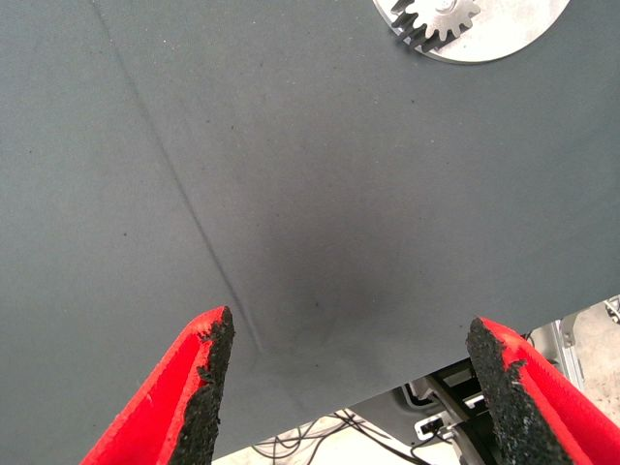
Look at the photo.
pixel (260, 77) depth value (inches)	8.7
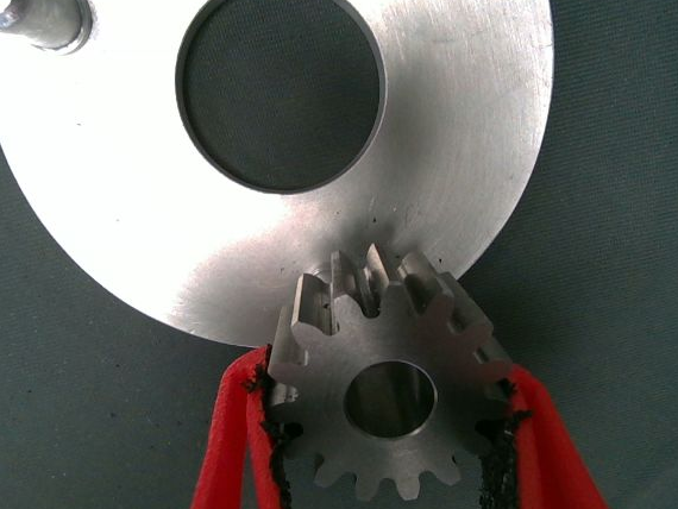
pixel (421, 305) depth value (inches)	3.0
